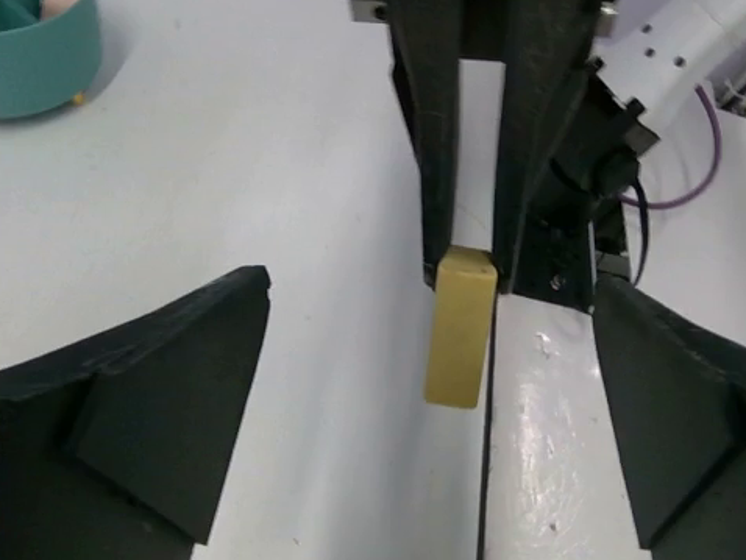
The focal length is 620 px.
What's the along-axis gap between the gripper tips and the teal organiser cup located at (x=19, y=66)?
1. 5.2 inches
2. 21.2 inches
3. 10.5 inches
3

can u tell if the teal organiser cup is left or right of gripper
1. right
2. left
2

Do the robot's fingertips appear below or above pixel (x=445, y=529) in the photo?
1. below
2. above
2

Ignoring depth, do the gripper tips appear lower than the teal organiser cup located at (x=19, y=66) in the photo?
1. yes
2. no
1

